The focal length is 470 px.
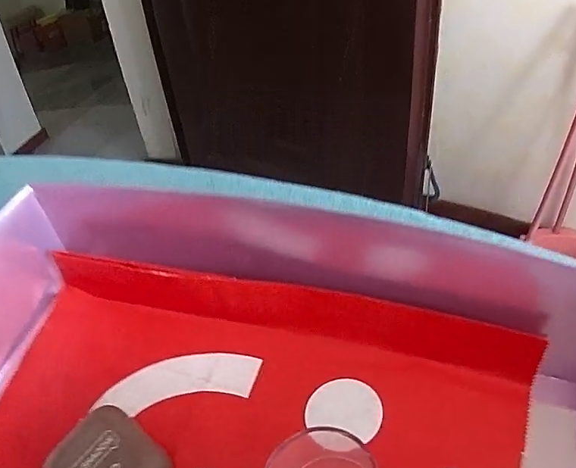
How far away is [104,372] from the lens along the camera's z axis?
21.0cm

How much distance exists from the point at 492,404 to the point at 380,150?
80.4 centimetres

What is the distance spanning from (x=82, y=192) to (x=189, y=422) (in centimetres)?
12.4

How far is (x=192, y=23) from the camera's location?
1060mm

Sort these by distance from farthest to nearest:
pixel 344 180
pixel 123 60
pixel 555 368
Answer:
pixel 123 60 → pixel 344 180 → pixel 555 368

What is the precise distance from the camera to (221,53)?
1.06 metres

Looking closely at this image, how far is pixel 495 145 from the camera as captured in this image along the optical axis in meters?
1.10

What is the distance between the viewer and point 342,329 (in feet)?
0.65

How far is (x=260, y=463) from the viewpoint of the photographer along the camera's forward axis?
16.8cm

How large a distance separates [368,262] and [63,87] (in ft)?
10.95

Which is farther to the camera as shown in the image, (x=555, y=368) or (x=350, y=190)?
(x=350, y=190)

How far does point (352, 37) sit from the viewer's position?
80.2cm

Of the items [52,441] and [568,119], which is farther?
[568,119]

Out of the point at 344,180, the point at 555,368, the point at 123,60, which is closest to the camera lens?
the point at 555,368

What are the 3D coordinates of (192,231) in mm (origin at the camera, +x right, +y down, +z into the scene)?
(-42, -2, 203)

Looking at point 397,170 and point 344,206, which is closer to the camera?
point 344,206

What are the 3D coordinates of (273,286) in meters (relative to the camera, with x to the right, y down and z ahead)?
(-0.006, 0.022, 0.198)

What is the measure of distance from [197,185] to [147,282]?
11.3 centimetres

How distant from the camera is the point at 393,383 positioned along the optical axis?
183 mm

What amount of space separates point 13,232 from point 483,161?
1153mm

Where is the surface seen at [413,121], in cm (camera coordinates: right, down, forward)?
(22.5, -21.9, 83.4)

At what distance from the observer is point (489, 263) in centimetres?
15.7

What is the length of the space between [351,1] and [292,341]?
0.73m
